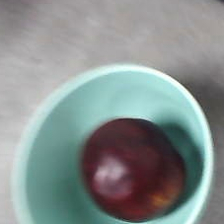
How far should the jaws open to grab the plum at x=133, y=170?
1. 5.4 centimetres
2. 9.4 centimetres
1. 5.4 centimetres

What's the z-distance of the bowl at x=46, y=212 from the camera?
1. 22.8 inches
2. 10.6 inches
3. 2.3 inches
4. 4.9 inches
2. 10.6 inches

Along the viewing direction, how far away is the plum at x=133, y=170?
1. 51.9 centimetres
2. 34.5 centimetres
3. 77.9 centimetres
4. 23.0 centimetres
4. 23.0 centimetres

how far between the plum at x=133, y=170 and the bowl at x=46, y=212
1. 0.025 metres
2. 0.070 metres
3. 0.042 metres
2. 0.070 metres

